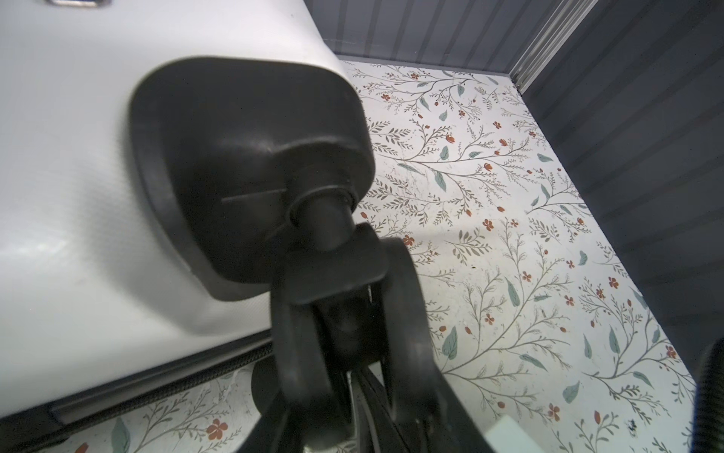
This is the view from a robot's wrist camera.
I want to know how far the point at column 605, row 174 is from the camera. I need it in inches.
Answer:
That's 18.0 in.
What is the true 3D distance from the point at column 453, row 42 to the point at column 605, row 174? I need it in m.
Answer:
~0.365 m
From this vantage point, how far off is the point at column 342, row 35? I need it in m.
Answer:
That's 0.458 m.
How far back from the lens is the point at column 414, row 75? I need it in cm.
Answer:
Roughly 47.6 cm.
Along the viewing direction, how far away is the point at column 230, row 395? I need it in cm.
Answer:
21.9 cm from the camera.
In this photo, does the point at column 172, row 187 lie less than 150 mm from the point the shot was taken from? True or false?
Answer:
True
